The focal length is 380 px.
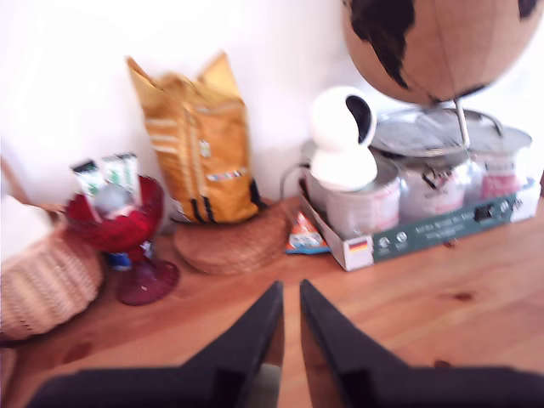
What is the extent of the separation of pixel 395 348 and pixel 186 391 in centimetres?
40.6

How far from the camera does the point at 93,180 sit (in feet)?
1.543

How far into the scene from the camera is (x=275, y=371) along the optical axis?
0.111 meters

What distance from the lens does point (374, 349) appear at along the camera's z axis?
85mm

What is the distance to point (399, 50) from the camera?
415 millimetres

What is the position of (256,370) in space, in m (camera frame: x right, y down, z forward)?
(-0.004, 0.036, 0.084)

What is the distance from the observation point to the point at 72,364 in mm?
454

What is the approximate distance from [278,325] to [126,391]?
0.197 ft

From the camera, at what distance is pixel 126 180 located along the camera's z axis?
48.6 cm

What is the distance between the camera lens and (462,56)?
0.400 meters

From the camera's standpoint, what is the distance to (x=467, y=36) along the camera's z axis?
0.385 m

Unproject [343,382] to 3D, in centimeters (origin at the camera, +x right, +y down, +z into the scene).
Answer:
(1.3, 3.3, 7.1)

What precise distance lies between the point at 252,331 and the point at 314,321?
0.017m

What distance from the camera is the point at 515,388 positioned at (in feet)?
0.172

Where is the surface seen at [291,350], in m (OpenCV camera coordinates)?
(0.018, 0.165, 0.429)

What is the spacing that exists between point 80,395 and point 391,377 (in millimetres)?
44
